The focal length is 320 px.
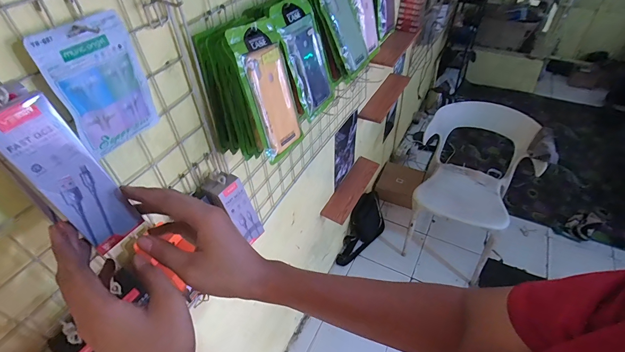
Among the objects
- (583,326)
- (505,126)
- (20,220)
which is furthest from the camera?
(505,126)

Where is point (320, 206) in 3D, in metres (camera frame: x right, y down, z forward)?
(0.029, 0.116, 1.235)

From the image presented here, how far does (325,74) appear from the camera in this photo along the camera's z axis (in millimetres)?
649

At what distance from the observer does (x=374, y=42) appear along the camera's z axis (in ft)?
2.74

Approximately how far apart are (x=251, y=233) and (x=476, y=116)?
4.174ft

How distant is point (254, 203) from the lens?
2.551ft

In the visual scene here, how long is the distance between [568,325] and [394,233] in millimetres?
1592

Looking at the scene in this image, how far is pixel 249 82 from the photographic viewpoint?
0.48 meters

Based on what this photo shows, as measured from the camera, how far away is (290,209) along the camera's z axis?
1.02 m

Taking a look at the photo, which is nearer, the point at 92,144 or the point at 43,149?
the point at 43,149

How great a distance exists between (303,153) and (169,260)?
0.67m

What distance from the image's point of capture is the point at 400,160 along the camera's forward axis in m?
2.22

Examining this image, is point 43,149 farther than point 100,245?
No

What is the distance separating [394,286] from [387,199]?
1.61 meters

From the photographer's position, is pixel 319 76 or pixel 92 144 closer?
pixel 92 144

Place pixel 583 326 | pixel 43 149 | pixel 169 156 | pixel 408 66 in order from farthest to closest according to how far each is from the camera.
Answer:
pixel 408 66
pixel 169 156
pixel 43 149
pixel 583 326

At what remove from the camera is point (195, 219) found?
0.31 metres

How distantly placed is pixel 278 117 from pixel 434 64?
238.6 cm

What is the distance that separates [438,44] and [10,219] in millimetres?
2541

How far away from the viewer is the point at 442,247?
1827 mm

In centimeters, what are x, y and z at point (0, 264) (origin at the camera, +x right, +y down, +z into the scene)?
(-33.2, 9.4, 34.5)

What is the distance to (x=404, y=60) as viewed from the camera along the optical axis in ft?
5.64

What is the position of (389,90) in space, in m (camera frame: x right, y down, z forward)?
(0.375, -0.416, 1.574)
